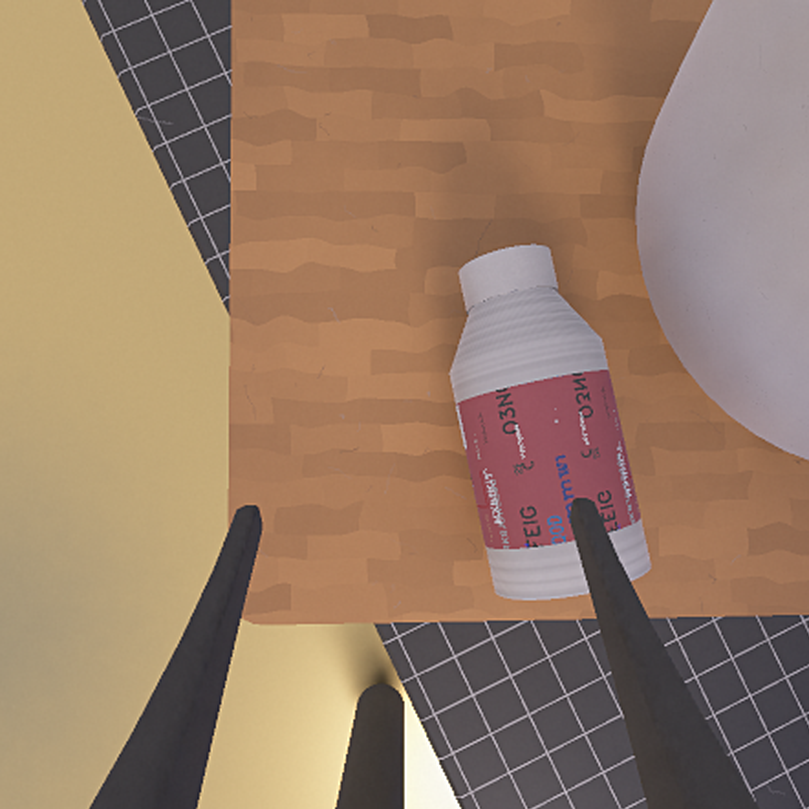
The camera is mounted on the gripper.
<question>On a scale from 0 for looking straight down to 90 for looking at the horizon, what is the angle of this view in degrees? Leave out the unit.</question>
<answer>6</answer>
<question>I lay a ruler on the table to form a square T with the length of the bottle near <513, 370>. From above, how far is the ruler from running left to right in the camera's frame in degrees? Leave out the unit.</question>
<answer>10</answer>
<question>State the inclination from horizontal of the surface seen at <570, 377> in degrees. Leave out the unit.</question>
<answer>15</answer>
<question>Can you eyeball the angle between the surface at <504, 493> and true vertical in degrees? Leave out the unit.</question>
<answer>43</answer>
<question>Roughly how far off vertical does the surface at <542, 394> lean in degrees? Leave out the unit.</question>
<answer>84</answer>
